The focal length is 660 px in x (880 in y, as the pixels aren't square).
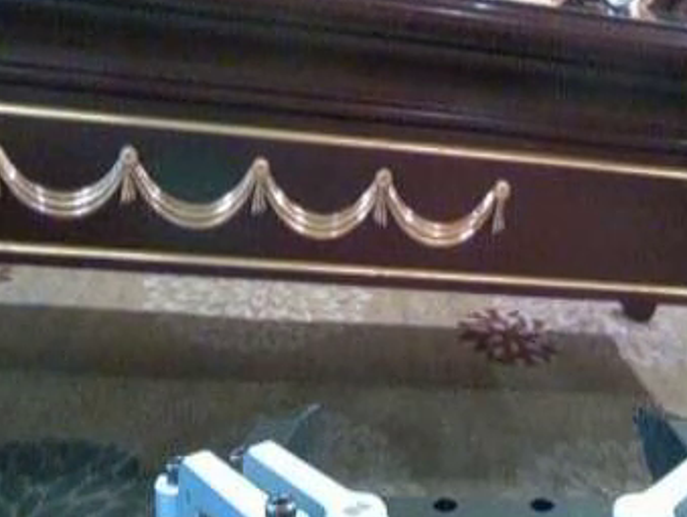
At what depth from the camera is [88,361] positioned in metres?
1.170

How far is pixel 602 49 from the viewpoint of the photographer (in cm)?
52.9

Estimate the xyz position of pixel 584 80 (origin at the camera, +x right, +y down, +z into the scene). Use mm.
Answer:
(211, -117, 545)

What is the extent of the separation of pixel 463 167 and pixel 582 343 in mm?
844

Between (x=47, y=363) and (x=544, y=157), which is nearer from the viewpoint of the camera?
(x=544, y=157)

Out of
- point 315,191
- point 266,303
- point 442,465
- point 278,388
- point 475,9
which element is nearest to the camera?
point 475,9

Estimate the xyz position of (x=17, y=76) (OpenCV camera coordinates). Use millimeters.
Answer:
(-261, -113, 572)

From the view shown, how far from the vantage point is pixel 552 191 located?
59.7cm

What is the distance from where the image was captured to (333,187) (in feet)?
1.970

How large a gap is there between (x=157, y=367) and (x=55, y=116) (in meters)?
0.629

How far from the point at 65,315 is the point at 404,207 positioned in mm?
892

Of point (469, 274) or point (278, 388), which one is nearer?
point (469, 274)

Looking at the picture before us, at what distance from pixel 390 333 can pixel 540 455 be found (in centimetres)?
39.4

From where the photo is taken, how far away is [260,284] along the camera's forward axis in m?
1.442

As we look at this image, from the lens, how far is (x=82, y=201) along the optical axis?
59.9 centimetres

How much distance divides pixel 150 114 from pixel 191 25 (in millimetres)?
78

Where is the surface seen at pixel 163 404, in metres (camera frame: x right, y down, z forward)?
(-0.271, 0.166, 1.079)

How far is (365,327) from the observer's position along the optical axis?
1.332m

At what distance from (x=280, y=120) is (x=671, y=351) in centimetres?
107.4

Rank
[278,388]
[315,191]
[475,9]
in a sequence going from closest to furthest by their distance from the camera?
1. [475,9]
2. [315,191]
3. [278,388]

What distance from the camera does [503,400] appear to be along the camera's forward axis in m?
1.137

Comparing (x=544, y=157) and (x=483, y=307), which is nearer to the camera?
(x=544, y=157)

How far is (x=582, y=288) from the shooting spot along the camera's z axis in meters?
0.625
